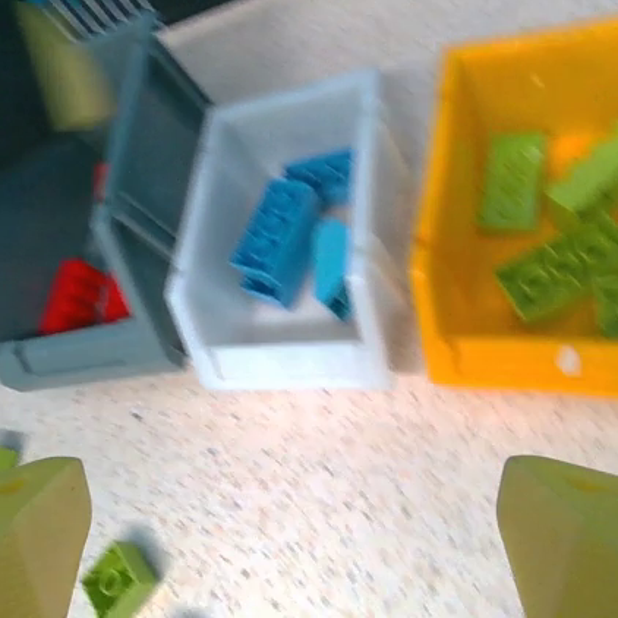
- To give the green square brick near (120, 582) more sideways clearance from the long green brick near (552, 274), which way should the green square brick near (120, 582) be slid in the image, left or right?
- left
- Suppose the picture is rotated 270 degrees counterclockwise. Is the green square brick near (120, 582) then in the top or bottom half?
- top
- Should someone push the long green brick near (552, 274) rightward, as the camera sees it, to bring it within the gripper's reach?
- no
